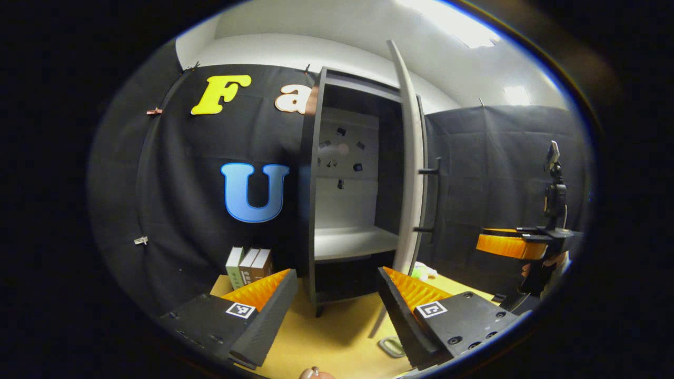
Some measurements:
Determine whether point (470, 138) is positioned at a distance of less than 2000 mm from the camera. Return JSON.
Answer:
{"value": true}
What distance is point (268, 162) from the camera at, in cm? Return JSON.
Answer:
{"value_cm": 74.8}
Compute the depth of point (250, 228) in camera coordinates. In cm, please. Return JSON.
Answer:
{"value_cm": 72.6}
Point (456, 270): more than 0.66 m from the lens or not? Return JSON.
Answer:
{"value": true}
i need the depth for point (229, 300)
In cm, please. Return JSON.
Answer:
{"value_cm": 6.8}
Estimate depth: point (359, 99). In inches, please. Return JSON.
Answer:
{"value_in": 21.7}
